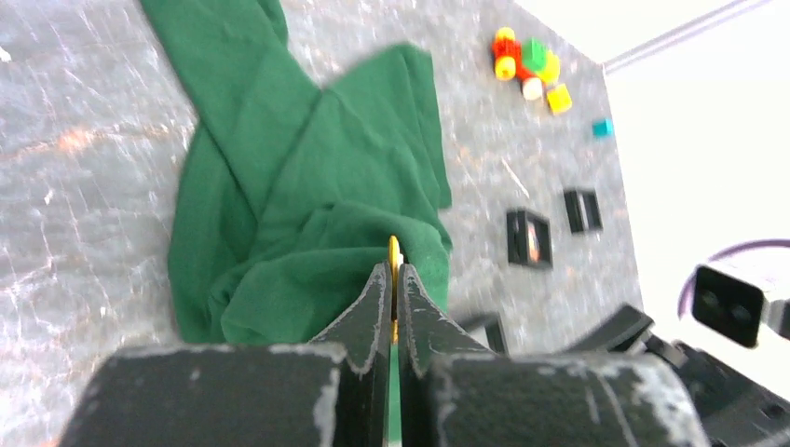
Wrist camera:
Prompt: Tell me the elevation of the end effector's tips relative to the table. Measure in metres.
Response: 0.180 m

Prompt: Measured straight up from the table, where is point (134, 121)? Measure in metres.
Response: 0.000 m

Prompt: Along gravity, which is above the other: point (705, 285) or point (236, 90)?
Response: Point (705, 285)

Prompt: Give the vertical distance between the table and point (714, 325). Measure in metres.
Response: 0.225 m

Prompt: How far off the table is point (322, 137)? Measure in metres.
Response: 0.030 m

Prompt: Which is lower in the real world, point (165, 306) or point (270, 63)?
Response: Point (165, 306)

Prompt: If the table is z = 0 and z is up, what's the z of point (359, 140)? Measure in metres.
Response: 0.028 m

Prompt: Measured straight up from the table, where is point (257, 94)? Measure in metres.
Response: 0.020 m

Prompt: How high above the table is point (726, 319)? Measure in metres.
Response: 0.232 m

